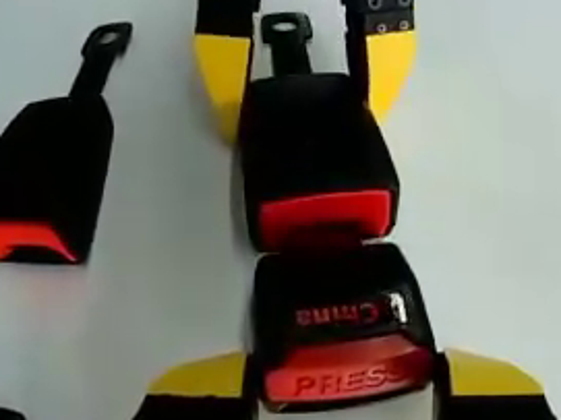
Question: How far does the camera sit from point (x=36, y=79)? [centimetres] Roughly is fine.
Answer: 22

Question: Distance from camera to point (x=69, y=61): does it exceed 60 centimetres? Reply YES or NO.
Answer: NO

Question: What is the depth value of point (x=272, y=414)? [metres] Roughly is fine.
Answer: 0.12

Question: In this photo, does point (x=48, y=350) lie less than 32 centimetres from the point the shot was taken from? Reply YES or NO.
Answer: YES

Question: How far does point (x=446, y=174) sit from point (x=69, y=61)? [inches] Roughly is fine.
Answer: 8

